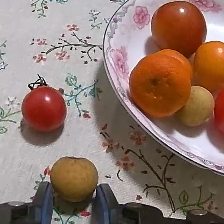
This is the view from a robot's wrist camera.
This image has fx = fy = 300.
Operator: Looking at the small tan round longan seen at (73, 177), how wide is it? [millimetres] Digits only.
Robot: 24
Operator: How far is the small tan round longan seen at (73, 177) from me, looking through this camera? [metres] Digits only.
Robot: 0.141
